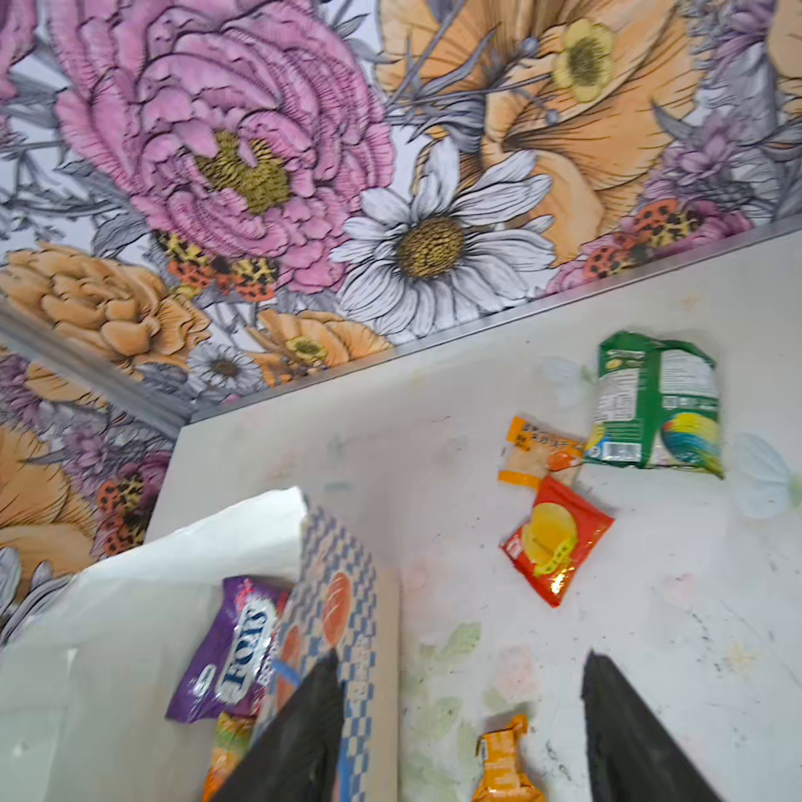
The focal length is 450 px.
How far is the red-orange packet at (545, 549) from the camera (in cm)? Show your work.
True size ~ 9.7 cm
Endpoints: (526, 579), (580, 496)
Apparent size = sqrt((580 - 526)**2 + (579 - 496)**2) = 99 px
Distance = focal length * true size / apparent size = 450 * 9.7 / 99 = 44.1 cm
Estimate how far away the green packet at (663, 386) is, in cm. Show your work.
True size ~ 13.8 cm
Endpoints: (653, 467), (669, 340)
Apparent size = sqrt((669 - 653)**2 + (467 - 340)**2) = 128 px
Distance = focal length * true size / apparent size = 450 * 13.8 / 128 = 48.5 cm
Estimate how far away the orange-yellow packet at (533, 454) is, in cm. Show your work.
True size ~ 8.7 cm
Endpoints: (506, 448), (580, 465)
Apparent size = sqrt((580 - 506)**2 + (465 - 448)**2) = 76 px
Distance = focal length * true size / apparent size = 450 * 8.7 / 76 = 51.5 cm
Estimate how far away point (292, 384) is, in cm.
81.4
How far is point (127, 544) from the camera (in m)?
0.790
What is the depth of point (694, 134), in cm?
48.1
